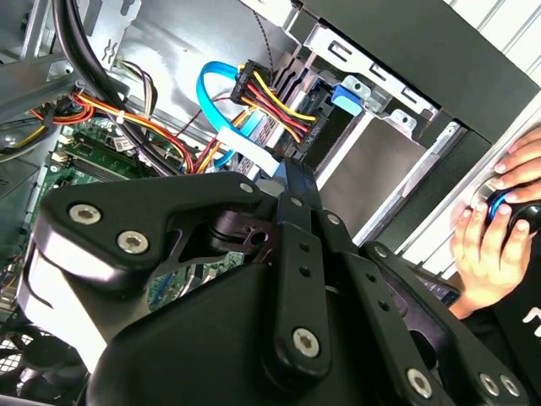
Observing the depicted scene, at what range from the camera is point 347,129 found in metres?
0.20

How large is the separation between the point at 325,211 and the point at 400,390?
0.08m

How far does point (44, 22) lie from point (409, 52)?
0.683ft

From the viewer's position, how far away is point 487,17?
31.7 centimetres

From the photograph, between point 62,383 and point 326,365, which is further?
point 62,383

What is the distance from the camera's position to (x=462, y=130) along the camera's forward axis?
7.22 inches

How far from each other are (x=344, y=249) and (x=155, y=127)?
185mm

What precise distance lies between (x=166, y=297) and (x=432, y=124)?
1.073ft

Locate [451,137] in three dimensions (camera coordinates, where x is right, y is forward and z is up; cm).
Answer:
(10.2, 18.6, 3.6)

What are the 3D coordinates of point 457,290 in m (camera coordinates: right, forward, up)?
(0.271, 0.478, -0.129)

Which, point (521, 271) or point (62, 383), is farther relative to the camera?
point (521, 271)

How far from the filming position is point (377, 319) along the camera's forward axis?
0.08m

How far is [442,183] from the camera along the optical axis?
19.4 cm

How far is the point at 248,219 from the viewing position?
10.8 centimetres

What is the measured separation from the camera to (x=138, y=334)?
0.197ft

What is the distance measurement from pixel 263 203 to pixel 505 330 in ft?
2.01

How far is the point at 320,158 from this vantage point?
0.667 feet

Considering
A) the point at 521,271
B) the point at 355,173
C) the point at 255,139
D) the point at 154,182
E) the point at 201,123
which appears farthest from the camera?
the point at 521,271

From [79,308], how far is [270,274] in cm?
4.4

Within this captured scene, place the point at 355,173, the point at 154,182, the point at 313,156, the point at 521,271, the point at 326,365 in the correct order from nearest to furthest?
the point at 326,365 → the point at 154,182 → the point at 313,156 → the point at 355,173 → the point at 521,271

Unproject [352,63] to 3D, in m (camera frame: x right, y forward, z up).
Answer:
(0.040, 0.163, 0.067)

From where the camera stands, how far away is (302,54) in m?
0.24

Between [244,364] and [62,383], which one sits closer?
[244,364]
